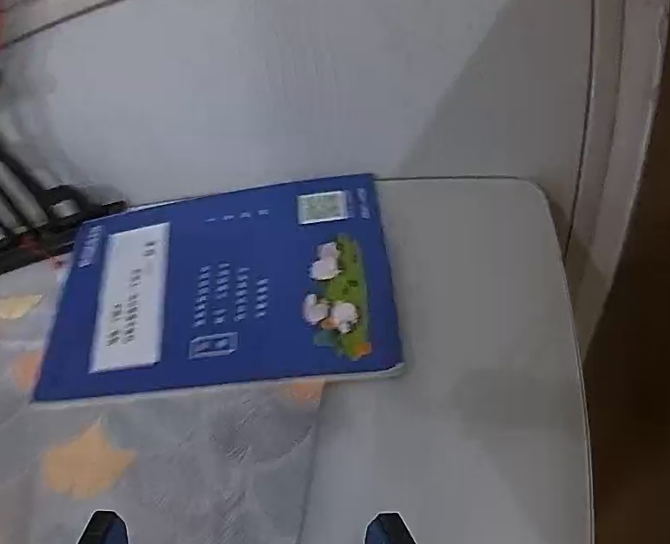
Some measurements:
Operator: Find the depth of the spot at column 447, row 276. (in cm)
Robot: about 29.4 cm
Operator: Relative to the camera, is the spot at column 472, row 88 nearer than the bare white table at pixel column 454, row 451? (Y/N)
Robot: N
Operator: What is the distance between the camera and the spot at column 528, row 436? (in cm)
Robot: about 22.4 cm
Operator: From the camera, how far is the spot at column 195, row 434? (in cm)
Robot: about 24.6 cm
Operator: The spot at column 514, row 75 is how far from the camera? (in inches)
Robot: about 12.4 in
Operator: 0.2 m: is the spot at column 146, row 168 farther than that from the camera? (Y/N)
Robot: Y
